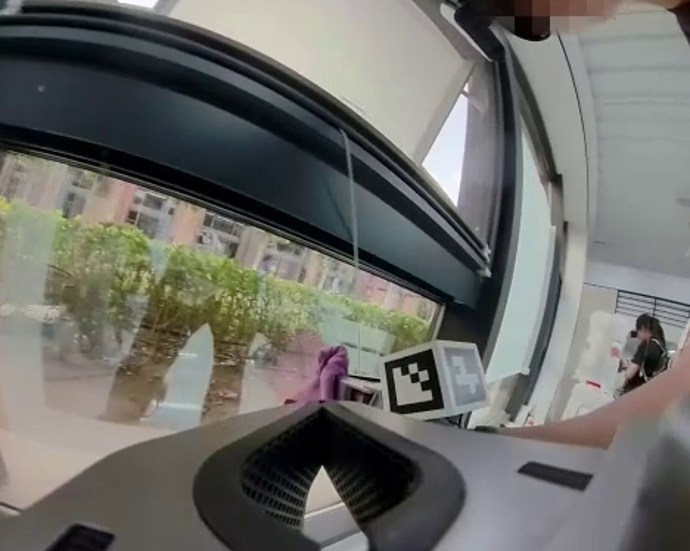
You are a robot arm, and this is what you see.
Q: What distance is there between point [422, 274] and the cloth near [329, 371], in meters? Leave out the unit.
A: 0.187
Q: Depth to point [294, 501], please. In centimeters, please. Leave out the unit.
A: 6.6
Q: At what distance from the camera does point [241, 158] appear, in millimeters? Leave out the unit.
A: 154
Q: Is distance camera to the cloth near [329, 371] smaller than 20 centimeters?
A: no
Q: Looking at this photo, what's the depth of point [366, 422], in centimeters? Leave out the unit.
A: 7.9
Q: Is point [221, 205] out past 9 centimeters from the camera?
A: yes
